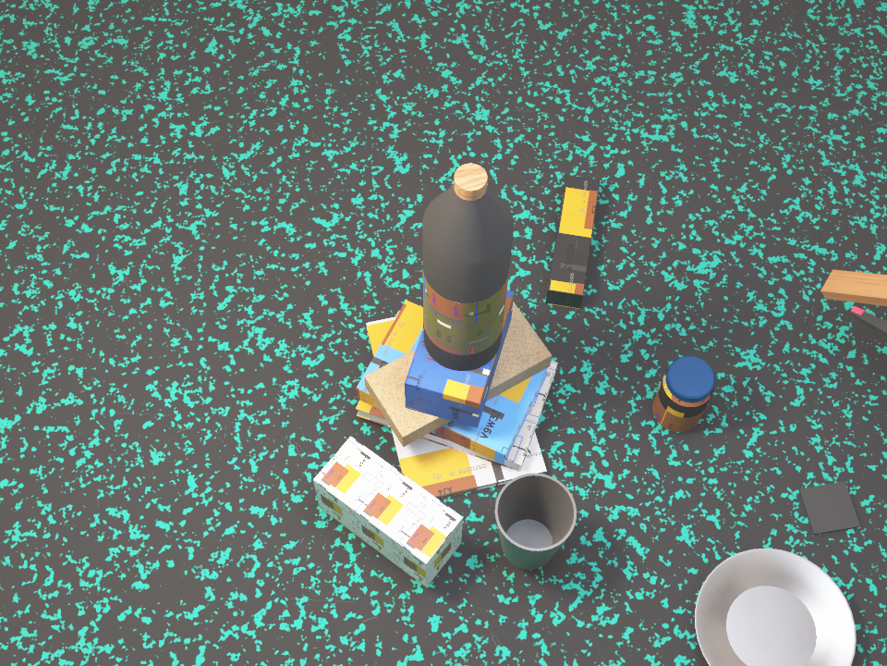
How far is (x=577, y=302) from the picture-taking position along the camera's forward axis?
157.7cm

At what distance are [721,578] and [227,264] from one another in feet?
2.422

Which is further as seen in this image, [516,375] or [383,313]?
[383,313]

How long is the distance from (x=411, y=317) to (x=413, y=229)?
0.595ft

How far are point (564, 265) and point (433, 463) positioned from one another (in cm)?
31.3

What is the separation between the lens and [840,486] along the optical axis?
1476 mm

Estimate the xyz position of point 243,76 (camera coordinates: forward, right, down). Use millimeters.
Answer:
(1761, -287, -368)

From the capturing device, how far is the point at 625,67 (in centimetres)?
177.6

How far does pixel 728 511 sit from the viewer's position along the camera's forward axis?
4.805 feet

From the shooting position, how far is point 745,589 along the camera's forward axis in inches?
55.76

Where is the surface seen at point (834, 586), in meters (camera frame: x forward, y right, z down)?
(1.402, 0.447, 0.290)

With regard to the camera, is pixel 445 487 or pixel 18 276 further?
pixel 18 276

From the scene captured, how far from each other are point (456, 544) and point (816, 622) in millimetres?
419

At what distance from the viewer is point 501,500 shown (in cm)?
136.1

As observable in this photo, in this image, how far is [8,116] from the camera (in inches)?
67.88

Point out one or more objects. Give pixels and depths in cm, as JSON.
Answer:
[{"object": "box", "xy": [388, 511], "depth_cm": 136.3}, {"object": "bottle", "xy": [466, 271], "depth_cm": 117.2}]

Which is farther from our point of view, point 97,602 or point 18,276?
point 18,276

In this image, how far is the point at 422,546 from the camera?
1344 millimetres
